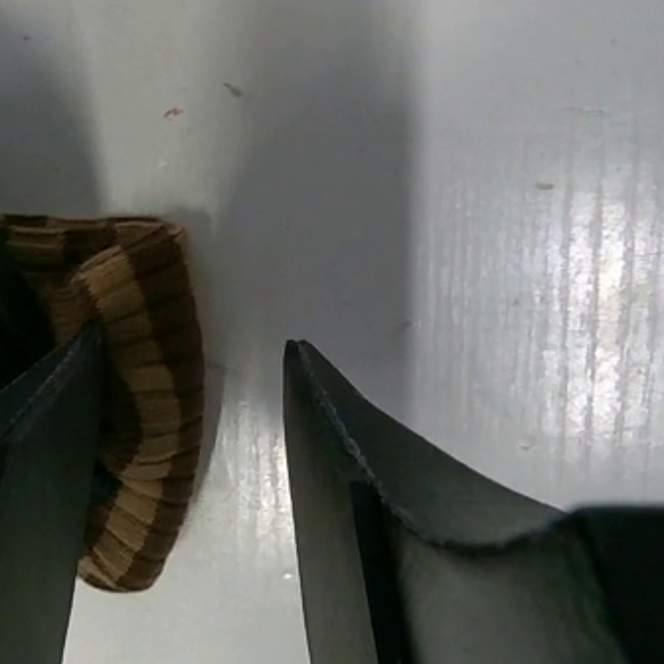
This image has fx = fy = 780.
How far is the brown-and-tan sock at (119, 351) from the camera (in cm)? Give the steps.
Actual size ≈ 7.6 cm
Endpoints: (89, 221), (167, 555)
Apparent size = √((167 - 89)² + (555 - 221)²) = 343 px
Distance from the camera = focal length × actual size / apparent size = 780 × 7.6 / 343 = 17.3 cm
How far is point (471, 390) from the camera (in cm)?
15.7
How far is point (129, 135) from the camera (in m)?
0.164
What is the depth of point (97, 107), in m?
0.165
